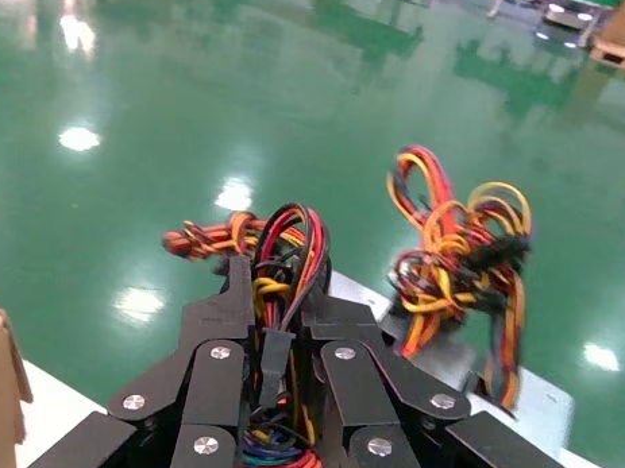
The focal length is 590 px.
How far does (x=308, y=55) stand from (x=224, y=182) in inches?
58.75

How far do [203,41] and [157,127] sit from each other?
1.05 metres

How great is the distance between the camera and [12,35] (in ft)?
9.03

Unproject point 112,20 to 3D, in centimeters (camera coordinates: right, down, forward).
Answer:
(-109.9, -117.0, 317.5)

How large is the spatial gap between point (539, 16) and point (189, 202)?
4.18m

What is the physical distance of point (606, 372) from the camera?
1.94 metres

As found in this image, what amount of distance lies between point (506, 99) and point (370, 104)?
95.9 cm

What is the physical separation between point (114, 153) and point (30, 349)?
0.98 m

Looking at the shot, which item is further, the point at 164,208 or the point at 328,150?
the point at 328,150

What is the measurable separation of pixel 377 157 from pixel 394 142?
195 mm

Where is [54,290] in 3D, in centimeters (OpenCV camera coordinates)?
(-72.4, 15.8, 156.6)

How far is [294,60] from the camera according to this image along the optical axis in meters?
3.33

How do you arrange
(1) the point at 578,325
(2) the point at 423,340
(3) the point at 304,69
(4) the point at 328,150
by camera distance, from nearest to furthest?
(2) the point at 423,340 < (1) the point at 578,325 < (4) the point at 328,150 < (3) the point at 304,69

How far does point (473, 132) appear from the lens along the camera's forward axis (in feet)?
10.29

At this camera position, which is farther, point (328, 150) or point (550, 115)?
point (550, 115)

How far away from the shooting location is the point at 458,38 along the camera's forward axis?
4.27 m

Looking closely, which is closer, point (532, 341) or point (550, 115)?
point (532, 341)

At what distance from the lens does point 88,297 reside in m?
1.58

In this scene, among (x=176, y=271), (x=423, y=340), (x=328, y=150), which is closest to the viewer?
(x=423, y=340)

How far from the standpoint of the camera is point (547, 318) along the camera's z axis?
2091mm

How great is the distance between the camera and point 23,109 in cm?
225.7

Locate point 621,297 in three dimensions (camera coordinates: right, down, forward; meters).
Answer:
(1.112, 0.237, 2.294)

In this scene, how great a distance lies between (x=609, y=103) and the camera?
3.98 m
